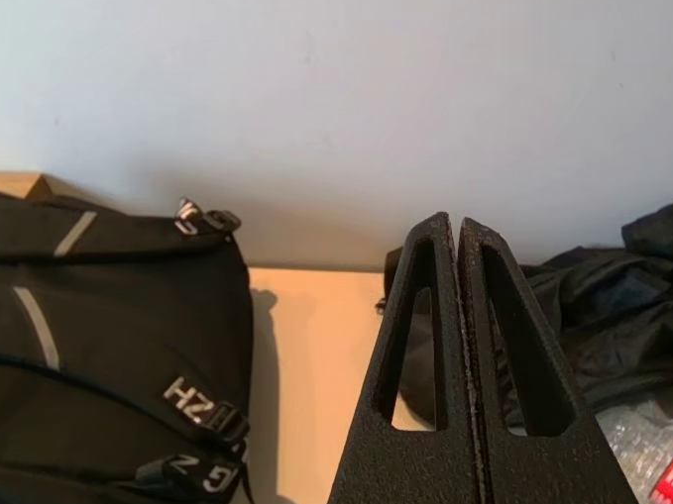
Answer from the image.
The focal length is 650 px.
### I need to know which is nearer the camera, the point at (x=301, y=283) or the point at (x=0, y=458).
point at (x=0, y=458)

### I need to know which is nearer the camera, the point at (x=606, y=10) or the worktop at (x=307, y=339).
point at (x=606, y=10)

### I need to know which is nearer the camera, the point at (x=95, y=78) or the point at (x=19, y=246).
point at (x=19, y=246)

### Tell me the distance from the camera to the point at (x=442, y=97). (Unit: centimetres) Digits only.
62.9

### From the viewpoint of this shot, is the point at (x=171, y=113) under 130 centimeters away? True or false?
true

